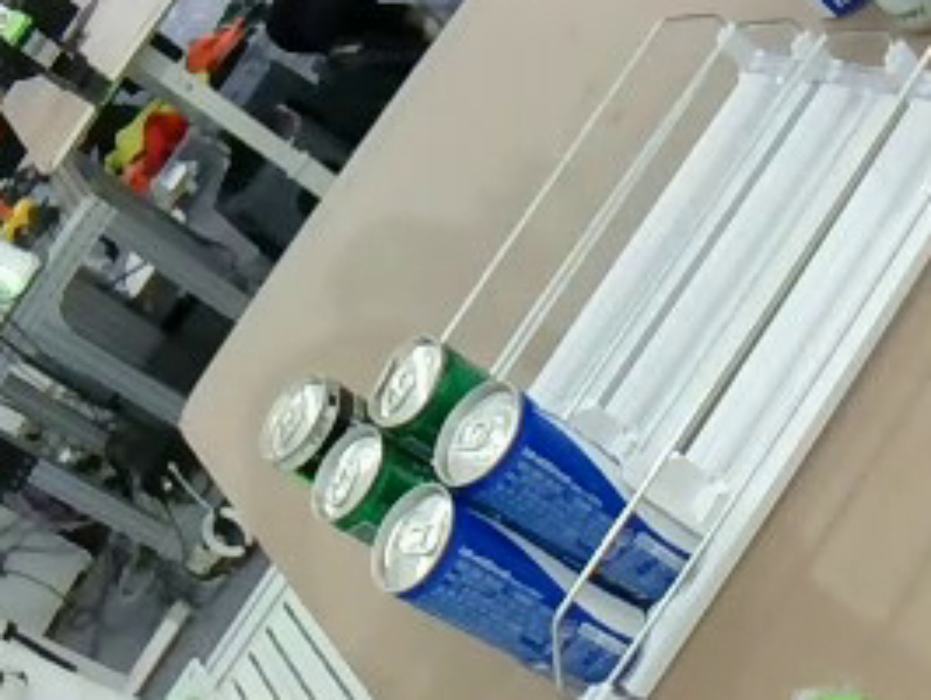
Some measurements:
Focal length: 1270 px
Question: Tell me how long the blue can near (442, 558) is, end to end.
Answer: About 5.1 in

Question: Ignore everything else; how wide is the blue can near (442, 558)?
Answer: About 1.9 in

